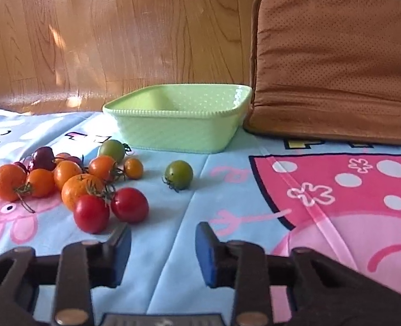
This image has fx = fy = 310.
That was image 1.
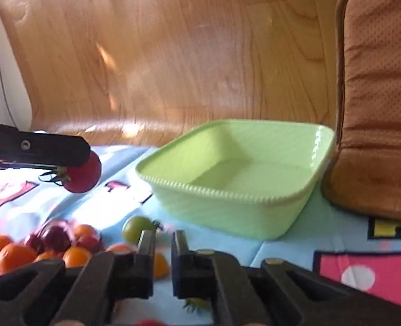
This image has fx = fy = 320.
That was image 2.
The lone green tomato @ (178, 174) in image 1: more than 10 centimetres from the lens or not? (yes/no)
yes
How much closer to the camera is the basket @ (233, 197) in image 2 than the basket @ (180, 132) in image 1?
11 centimetres
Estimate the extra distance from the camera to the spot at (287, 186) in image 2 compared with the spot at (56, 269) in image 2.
around 25 centimetres
